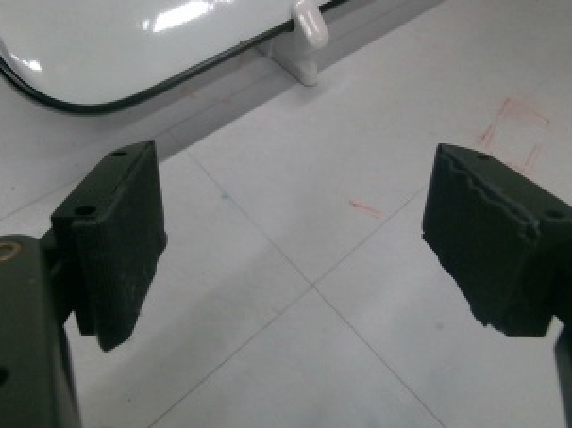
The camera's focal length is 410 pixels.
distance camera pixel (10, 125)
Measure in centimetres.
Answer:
Pixel (10, 125) lies at roughly 17 centimetres from the camera.
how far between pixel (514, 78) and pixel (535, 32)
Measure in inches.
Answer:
The distance separating pixel (514, 78) and pixel (535, 32) is roughly 2 inches.
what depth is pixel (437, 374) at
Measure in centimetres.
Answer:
Pixel (437, 374) lies at roughly 14 centimetres from the camera.
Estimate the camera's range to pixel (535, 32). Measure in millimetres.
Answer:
Along the camera's viewing axis, pixel (535, 32) is 254 millimetres out.
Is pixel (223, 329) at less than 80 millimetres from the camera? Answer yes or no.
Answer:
no
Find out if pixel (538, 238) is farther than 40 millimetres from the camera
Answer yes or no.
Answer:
yes
